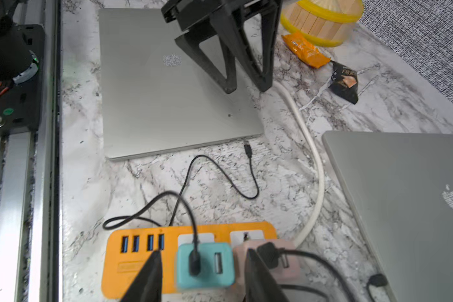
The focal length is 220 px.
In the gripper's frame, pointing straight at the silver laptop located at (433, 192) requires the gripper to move down.
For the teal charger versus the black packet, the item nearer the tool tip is the teal charger.
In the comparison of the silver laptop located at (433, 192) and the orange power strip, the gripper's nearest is the orange power strip.
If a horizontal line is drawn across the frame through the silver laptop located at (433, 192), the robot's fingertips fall below it.
